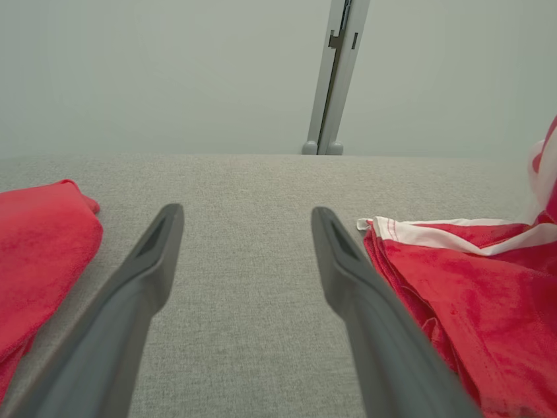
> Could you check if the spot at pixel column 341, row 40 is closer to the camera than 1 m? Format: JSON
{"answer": true}
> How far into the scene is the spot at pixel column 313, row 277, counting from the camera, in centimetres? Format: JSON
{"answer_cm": 25.4}
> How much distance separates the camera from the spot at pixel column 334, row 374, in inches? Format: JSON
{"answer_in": 7.8}
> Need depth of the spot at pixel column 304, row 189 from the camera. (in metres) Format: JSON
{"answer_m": 0.365}
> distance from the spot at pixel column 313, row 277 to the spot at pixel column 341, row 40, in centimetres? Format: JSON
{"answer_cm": 66.1}
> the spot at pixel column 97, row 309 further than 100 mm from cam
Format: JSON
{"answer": false}
